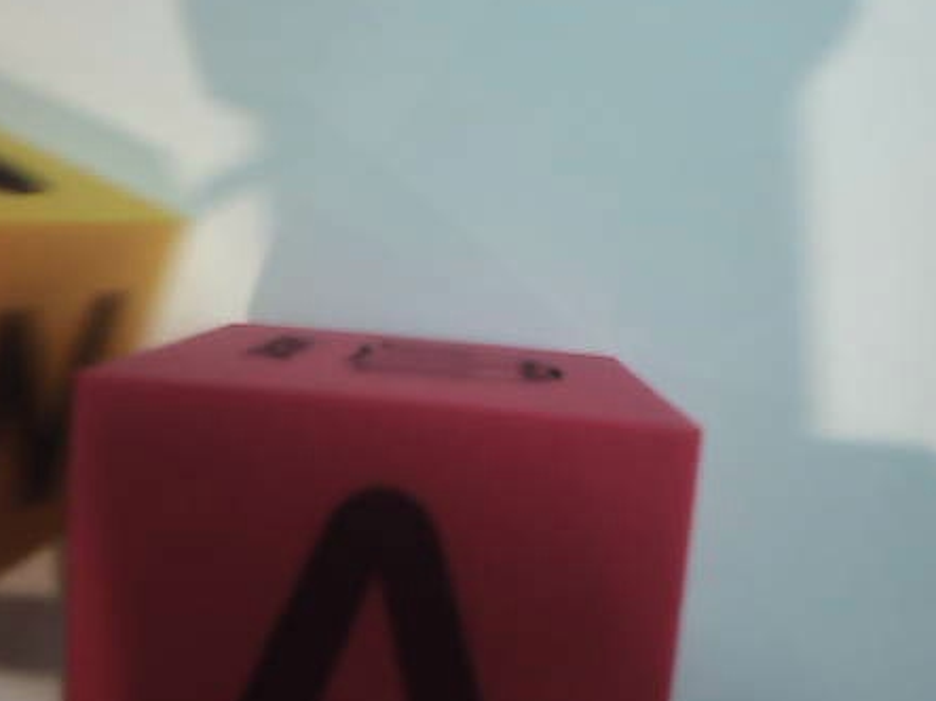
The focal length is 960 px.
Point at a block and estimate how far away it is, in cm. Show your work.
Pixel: (377, 566)
Opposite edges: (70, 586), (678, 593)
Size in the image = √((678 − 70)² + (593 − 586)²) = 608 px
Real size ≈ 5.0 cm
Distance from the camera = focal length × real size ÷ size in the image = 960 × 5.0 ÷ 608 = 7.9 cm
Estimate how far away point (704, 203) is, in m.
0.119
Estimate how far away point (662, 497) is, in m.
0.077
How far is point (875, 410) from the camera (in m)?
0.121
